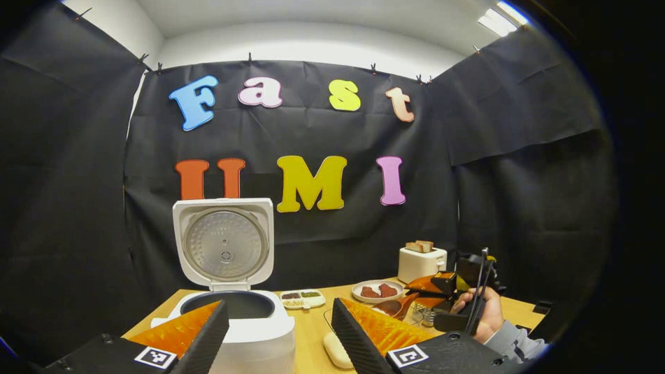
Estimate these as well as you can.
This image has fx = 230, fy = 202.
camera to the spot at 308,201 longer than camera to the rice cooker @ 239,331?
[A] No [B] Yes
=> [B]
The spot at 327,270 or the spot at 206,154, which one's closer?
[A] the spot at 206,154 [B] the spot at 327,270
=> [A]
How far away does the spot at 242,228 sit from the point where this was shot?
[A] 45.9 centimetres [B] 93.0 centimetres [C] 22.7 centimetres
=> [A]
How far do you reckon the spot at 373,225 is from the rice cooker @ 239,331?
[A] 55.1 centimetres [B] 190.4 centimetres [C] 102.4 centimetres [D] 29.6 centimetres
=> [C]
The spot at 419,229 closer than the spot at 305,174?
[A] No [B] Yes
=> [A]
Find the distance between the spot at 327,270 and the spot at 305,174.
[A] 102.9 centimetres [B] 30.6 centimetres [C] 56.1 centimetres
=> [C]
